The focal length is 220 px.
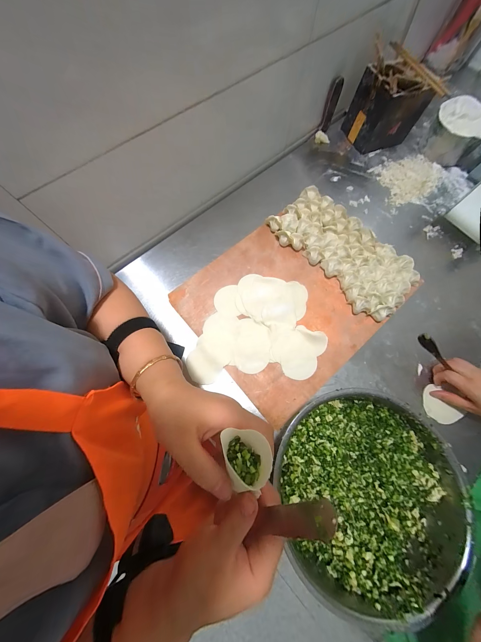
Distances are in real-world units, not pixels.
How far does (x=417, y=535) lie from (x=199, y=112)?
783 millimetres

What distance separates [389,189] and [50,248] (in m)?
0.77

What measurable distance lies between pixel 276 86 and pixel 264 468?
0.66 m

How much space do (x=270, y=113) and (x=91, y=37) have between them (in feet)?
1.22

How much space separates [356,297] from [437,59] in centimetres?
97.7

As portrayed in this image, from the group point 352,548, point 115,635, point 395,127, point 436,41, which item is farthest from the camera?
point 436,41

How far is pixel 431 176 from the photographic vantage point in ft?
1.95

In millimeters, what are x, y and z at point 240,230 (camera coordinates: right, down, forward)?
(0, -219, 528)

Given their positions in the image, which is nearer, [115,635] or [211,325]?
[115,635]

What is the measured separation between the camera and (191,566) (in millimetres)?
184

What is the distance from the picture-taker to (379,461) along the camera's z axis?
376 mm

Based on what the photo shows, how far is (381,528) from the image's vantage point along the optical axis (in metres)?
0.34

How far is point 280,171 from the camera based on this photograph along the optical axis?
60.6 cm

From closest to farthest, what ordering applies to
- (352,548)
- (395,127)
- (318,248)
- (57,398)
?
1. (57,398)
2. (352,548)
3. (318,248)
4. (395,127)

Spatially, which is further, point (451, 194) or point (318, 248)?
point (451, 194)

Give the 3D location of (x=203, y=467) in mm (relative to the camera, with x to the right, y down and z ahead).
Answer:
(-31, 121, 180)

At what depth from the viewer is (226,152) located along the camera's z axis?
488mm

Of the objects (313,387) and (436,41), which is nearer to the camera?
(313,387)

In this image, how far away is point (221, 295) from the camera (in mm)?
474

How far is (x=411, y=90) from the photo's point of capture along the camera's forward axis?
510 mm

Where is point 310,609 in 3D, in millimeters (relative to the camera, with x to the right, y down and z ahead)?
(262, 1078, 812)

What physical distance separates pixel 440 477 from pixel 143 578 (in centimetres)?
43.4

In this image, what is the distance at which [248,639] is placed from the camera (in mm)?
816
